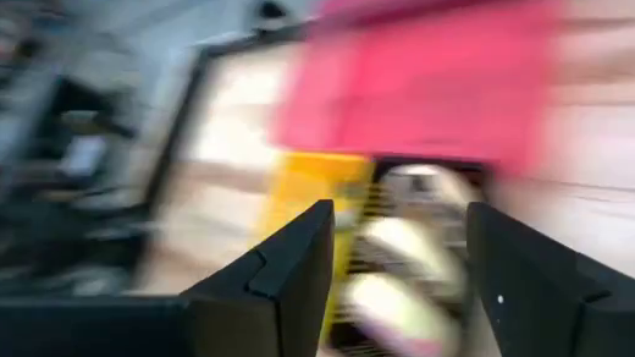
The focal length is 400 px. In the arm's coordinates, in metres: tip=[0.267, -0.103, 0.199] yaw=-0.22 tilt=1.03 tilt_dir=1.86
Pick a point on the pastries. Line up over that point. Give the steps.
Pastries: pixel (407, 247)
Going straight down, the gripper lands at: (591, 300)
Offset right in the image ≈ -0.088 m
Offset up in the image ≈ 0.033 m
Image right, in the arm's axes = (cos(yaw), sin(yaw)) = (cos(-0.22), sin(-0.22)) = (0.976, -0.218)
Image up, in the arm's axes = (-sin(yaw), cos(yaw)) = (0.218, 0.976)
Move = offset right · image right + offset up · image up = -0.088 · (0.976, -0.218) + 0.033 · (0.218, 0.976) = (-0.079, 0.051) m
Target = tip + move = (0.267, -0.103) + (-0.079, 0.051) = (0.188, -0.052) m
Length of the move = √((-0.079)² + 0.051²) = 0.094 m
Lined up to begin with (within 0.02 m)? 0.094 ≥ 0.02, so no
